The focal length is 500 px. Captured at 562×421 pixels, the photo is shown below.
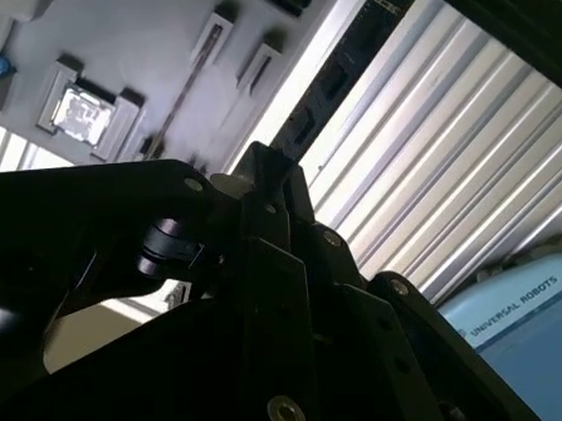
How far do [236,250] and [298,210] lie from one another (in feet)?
0.107

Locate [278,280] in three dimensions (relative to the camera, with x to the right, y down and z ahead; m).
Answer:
(-0.001, 0.012, 0.089)

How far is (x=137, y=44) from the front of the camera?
0.324m

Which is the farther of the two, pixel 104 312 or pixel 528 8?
pixel 104 312

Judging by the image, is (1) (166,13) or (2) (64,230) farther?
(1) (166,13)

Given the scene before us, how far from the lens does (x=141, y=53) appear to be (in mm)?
327

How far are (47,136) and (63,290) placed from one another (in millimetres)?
325

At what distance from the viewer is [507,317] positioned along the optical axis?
0.413 meters

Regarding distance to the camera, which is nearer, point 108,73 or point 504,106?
point 108,73

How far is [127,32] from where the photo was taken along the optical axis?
0.320 meters

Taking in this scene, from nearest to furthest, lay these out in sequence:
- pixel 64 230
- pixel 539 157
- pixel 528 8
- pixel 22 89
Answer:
pixel 64 230, pixel 528 8, pixel 22 89, pixel 539 157

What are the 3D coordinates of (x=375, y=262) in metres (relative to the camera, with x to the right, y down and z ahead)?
(0.078, 0.043, 0.422)

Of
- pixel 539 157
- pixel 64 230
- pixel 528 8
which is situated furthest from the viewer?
pixel 539 157

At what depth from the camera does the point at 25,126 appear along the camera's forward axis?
1.156 ft

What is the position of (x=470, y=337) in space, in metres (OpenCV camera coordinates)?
(0.158, 0.106, 0.426)

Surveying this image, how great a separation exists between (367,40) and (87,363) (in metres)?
0.112

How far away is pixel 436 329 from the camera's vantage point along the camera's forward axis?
0.346 ft

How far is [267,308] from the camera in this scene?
8.0 cm

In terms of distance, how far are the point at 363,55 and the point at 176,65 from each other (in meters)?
0.221

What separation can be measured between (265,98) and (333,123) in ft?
0.176

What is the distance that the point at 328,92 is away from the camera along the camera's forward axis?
14.6 cm

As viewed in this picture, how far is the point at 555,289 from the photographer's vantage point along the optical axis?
1.309ft

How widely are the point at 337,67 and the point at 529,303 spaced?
33.7 centimetres
